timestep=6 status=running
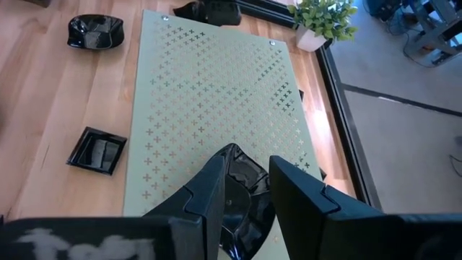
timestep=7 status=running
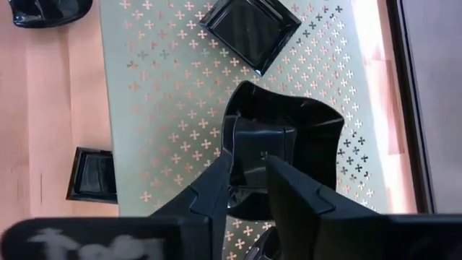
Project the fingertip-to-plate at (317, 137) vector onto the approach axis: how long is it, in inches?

2.9

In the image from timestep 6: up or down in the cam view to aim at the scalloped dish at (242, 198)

down

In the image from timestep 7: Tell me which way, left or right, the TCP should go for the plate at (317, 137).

right

